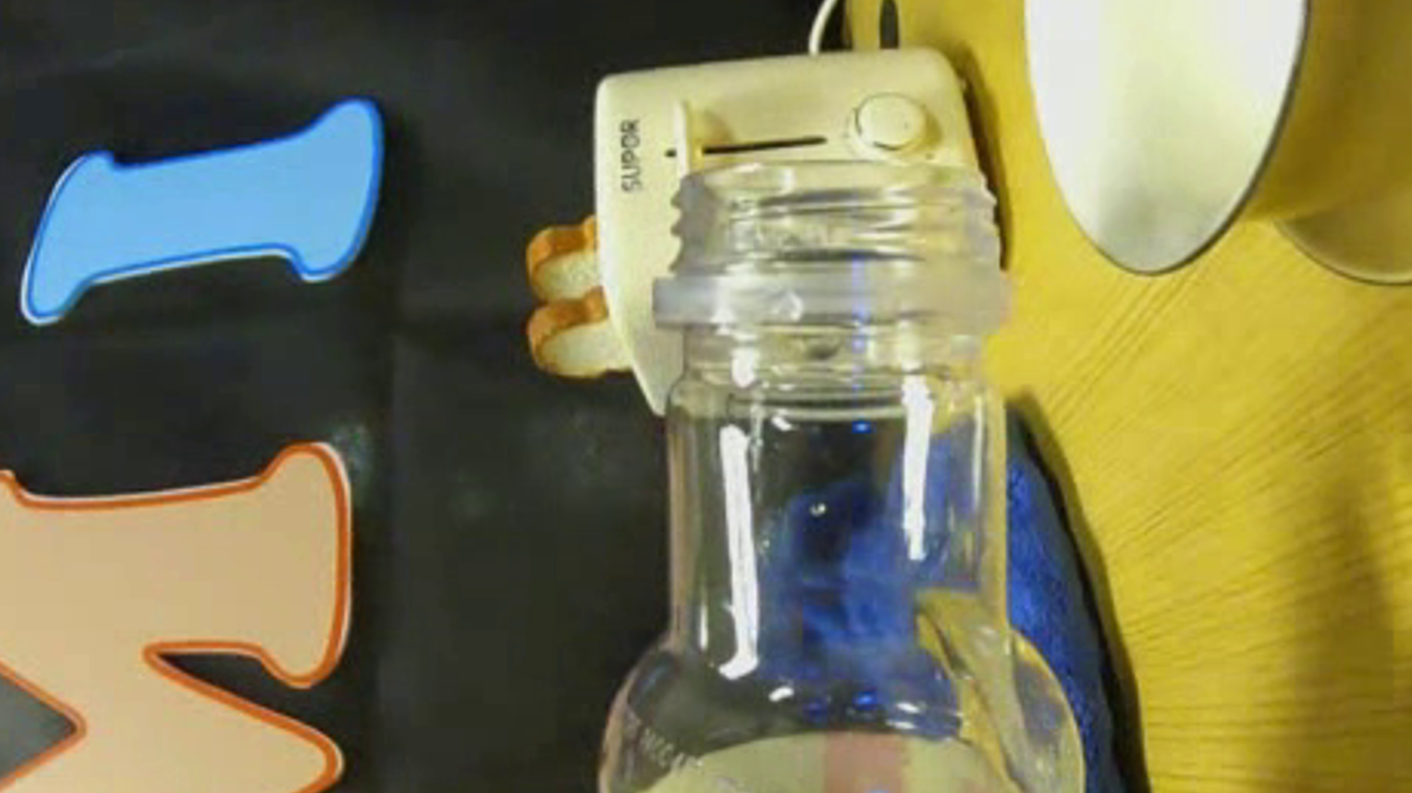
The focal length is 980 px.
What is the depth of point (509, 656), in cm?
47.2
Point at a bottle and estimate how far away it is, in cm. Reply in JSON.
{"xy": [844, 760], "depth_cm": 10.0}
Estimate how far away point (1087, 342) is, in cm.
29.8
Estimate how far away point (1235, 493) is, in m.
0.22
